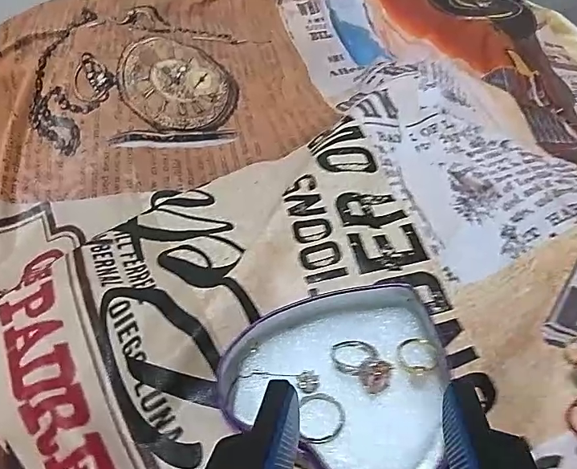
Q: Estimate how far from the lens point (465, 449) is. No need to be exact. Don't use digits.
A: nine centimetres
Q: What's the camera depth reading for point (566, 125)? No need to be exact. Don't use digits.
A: forty-three centimetres
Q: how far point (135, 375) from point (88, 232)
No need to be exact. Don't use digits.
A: twenty centimetres
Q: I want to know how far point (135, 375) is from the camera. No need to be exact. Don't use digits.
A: twenty-two centimetres
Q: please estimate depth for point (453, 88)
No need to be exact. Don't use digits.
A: forty-one centimetres
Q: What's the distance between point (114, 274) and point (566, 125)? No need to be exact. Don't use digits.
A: forty-three centimetres
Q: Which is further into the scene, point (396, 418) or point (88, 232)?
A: point (88, 232)
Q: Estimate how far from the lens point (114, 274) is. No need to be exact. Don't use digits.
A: twenty-seven centimetres
